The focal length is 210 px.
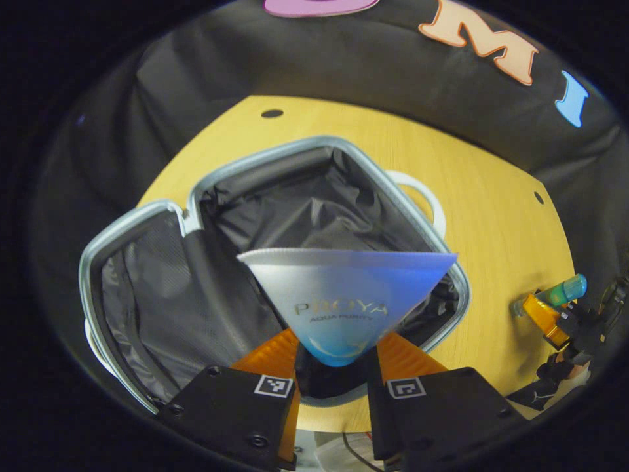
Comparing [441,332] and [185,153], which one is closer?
[441,332]

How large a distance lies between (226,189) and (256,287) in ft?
0.468

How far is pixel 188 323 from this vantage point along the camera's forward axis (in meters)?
0.168

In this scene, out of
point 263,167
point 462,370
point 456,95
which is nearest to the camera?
point 462,370

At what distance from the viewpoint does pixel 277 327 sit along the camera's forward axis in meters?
0.178

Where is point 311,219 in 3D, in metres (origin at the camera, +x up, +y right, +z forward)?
(0.024, -0.004, 0.268)

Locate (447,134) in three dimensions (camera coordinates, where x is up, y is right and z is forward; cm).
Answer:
(34.2, 37.5, 45.2)

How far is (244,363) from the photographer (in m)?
0.080

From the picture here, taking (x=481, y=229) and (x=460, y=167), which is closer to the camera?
(x=481, y=229)

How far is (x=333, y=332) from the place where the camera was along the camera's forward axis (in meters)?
0.075

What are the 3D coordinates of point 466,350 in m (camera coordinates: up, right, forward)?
(-0.191, 0.213, 0.201)

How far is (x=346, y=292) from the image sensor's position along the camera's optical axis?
6.4 centimetres

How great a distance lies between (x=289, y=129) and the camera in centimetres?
39.4

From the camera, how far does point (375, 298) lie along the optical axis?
0.210 feet

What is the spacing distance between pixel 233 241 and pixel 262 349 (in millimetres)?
182

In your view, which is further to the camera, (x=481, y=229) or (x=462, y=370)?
(x=481, y=229)

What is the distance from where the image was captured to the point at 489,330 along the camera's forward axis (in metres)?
0.212

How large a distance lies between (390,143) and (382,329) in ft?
1.434

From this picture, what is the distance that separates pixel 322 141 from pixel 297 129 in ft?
0.571

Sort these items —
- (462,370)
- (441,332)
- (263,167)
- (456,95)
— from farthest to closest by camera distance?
(456,95) > (263,167) > (441,332) > (462,370)

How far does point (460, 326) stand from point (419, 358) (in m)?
0.226

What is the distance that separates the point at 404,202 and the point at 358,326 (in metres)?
0.190

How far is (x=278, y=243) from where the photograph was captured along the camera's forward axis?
25.3 centimetres
